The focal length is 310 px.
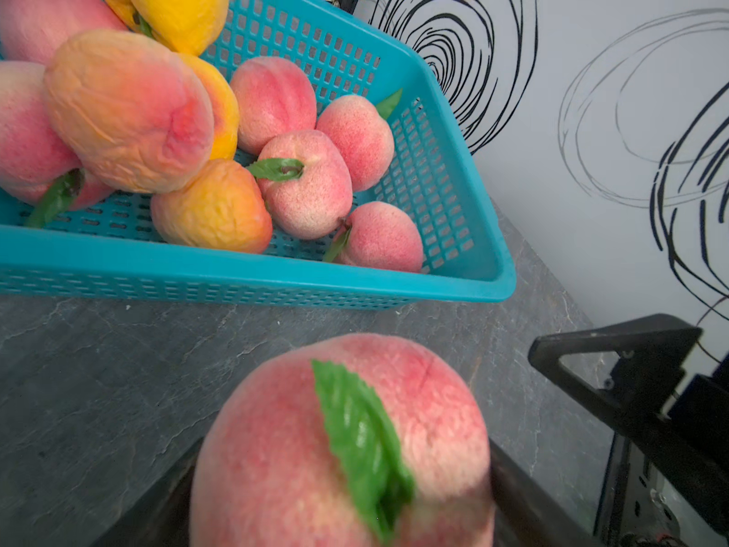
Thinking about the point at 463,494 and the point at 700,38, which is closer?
the point at 463,494

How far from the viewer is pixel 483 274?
0.22 m

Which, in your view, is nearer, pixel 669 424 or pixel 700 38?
pixel 669 424

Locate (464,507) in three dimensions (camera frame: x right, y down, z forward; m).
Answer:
(0.023, 0.051, 0.073)

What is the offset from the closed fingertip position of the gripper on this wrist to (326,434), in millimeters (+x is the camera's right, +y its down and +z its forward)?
(-1, -19, -29)

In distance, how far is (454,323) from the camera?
32.6cm

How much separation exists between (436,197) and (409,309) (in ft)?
0.33

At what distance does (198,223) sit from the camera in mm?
173

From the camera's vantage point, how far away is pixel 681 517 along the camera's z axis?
1.137ft

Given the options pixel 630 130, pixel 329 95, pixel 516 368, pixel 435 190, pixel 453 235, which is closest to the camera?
pixel 453 235

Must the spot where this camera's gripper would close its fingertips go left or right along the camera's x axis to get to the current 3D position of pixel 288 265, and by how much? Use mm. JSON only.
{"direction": "left", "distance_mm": 26}

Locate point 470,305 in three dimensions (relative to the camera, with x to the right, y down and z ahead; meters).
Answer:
(0.117, 0.034, 0.351)

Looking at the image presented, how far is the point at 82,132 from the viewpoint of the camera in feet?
0.41

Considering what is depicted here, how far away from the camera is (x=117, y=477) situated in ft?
0.49

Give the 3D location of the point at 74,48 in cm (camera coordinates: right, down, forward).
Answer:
(-12.2, -8.9, 12.0)

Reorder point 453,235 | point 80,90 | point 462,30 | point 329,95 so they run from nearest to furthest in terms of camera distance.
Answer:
point 80,90, point 453,235, point 329,95, point 462,30

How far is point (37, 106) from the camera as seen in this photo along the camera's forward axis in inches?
5.40

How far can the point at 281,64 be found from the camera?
0.25 m

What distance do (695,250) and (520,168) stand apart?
0.757 feet

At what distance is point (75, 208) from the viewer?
0.570 feet

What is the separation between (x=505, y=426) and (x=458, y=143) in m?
0.24

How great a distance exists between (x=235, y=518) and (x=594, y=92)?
55.7 centimetres

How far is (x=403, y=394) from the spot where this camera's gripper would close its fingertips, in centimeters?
3.6

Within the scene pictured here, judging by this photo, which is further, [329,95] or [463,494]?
[329,95]

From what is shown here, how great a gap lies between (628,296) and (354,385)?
565 millimetres

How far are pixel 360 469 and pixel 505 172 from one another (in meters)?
0.55

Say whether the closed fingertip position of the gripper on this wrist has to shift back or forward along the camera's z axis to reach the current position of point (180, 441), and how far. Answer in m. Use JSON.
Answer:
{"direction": "forward", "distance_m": 0.074}
